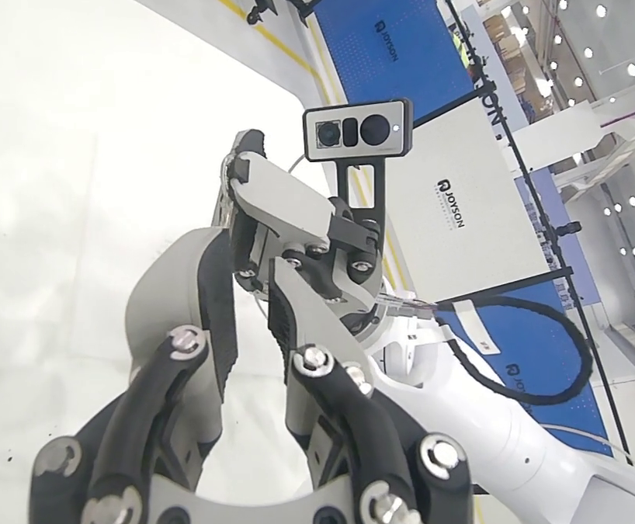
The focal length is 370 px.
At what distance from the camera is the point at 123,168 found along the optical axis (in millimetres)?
319

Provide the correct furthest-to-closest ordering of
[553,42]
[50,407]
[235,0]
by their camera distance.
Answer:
[553,42], [235,0], [50,407]

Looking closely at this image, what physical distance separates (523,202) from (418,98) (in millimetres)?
1130

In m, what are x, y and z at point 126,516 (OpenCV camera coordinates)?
(-0.030, 0.040, 0.053)

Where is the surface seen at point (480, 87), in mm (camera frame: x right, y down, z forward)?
(1199, -1287, 2905)

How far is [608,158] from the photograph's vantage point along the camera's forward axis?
4.500 meters

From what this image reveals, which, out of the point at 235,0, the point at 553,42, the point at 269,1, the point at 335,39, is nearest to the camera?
the point at 235,0

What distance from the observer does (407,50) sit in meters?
3.119

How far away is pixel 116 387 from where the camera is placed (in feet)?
0.849

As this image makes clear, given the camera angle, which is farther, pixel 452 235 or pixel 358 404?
pixel 452 235

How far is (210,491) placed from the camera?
1.019 feet

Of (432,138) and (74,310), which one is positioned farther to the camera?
(432,138)

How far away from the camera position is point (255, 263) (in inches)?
7.06

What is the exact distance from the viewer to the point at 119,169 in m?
0.314

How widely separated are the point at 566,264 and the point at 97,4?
308.5cm

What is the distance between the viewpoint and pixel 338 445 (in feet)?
0.259

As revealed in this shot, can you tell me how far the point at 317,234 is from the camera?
155 mm

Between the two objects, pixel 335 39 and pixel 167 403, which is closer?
pixel 167 403

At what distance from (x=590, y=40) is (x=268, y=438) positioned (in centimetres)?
614.7

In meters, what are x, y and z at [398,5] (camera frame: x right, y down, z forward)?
(0.663, -2.094, 3.119)

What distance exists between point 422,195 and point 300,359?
10.471 feet

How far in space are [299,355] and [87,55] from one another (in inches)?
14.83
